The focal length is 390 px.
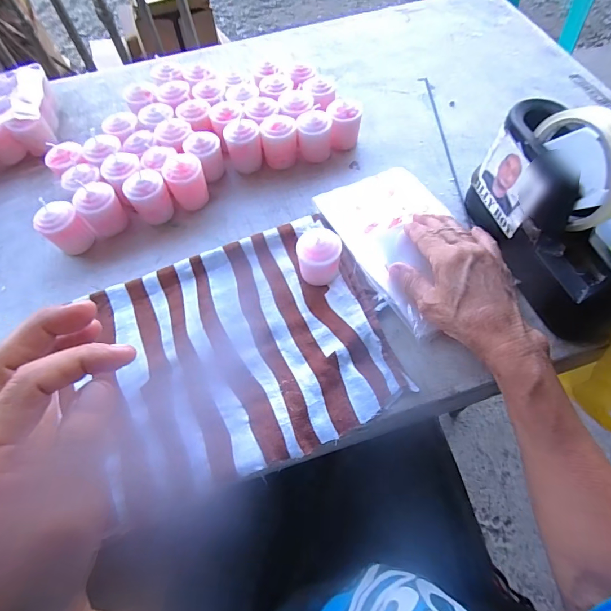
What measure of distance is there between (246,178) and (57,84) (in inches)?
12.56

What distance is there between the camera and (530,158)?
1.028 ft

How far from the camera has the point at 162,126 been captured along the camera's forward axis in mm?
418

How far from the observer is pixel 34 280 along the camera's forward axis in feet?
1.275

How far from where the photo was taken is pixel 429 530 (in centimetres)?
40.3

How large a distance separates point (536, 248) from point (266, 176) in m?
0.284

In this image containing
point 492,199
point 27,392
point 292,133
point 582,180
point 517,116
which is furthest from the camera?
point 292,133

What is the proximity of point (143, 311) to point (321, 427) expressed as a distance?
189 millimetres

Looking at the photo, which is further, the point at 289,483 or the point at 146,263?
the point at 289,483

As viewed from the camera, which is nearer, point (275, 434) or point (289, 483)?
point (275, 434)

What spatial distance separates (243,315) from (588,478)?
28.2 cm

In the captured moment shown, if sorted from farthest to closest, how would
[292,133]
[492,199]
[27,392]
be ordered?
[292,133] > [492,199] > [27,392]

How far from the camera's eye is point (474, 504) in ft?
3.054

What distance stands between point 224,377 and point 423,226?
22.4 centimetres

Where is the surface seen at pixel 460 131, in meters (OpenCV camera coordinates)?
(0.188, -0.211, 0.473)

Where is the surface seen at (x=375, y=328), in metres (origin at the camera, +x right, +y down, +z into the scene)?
(0.060, 0.020, 0.335)

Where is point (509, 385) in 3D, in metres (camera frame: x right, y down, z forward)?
(0.149, 0.059, 0.282)

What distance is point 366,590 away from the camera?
295 mm

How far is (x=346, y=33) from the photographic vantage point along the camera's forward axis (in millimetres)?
586

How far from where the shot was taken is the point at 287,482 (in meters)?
0.452

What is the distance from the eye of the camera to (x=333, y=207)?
1.301 feet

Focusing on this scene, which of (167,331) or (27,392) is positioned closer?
(27,392)

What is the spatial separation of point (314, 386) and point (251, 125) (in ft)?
0.924
